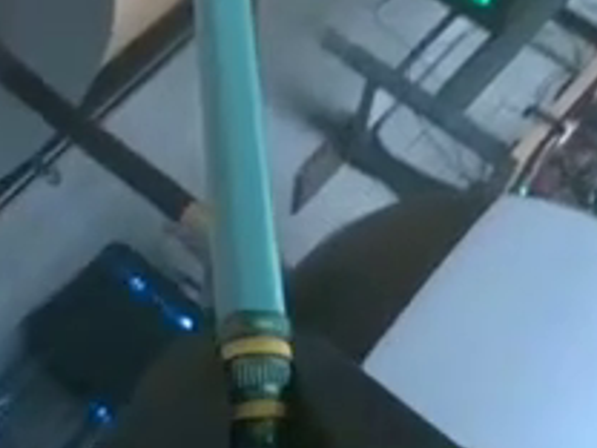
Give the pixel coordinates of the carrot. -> I can't find the carrot in this picture.
The green stick seen at (216,27) and the spot at (58,7): distance? Round it. Reply in plain English. -> They're about 0.4 metres apart.
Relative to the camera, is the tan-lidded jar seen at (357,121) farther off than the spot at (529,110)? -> There isn't a tan-lidded jar in this view.
